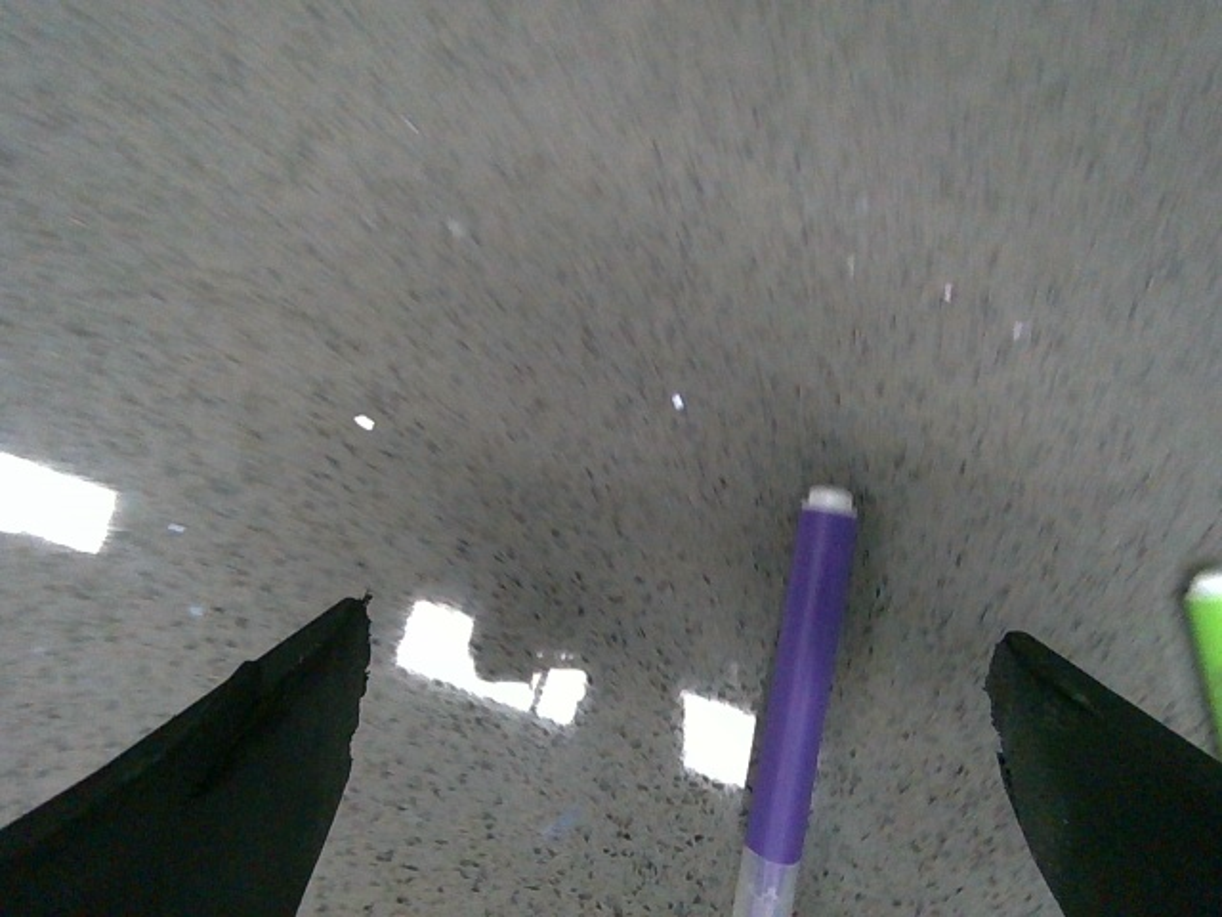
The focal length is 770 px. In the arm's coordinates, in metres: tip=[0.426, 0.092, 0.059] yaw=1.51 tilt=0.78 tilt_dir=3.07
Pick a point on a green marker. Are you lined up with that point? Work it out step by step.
Green marker: at (1203, 600)
Where the gripper would land, going straight down: (630, 648)
Offset right in the picture ≈ 0.157 m
Offset up in the picture ≈ 0.015 m
Picture right, in the arm's axes = (cos(yaw), sin(yaw)) = (cos(1.51), sin(1.51)) = (0.061, 0.998)
Picture up, in the arm's axes = (-sin(yaw), cos(yaw)) = (-0.998, 0.061)
Move = offset right * picture right + offset up * picture up = 0.157 * (0.061, 0.998) + 0.015 * (-0.998, 0.061) = (-0.005, 0.158) m
Target = tip + move = (0.426, 0.092) + (-0.005, 0.158) = (0.421, 0.250) m
Length of the move = sqrt((-0.005)^2 + 0.158^2) = 0.158 m
Lined up (within 0.02 m)? 0.158 >= 0.02, so no
